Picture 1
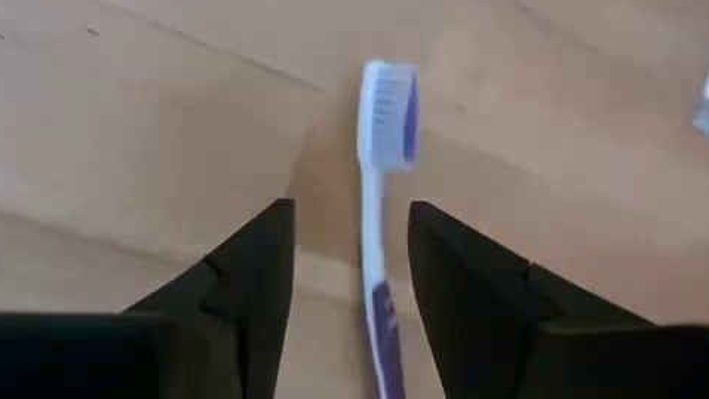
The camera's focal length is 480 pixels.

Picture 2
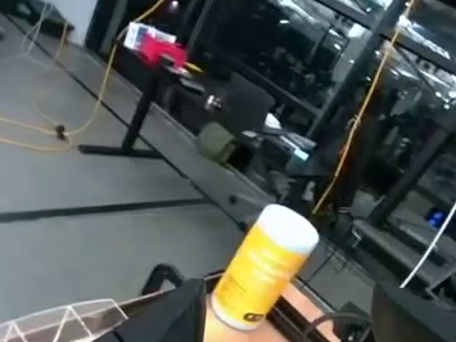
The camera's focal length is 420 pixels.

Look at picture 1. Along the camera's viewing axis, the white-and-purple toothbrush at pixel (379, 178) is 14.6 centimetres out.
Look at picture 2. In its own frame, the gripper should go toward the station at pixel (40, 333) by 24.8 centimetres to the left and 21.9 centimetres down.
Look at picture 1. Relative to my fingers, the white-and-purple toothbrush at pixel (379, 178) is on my right.
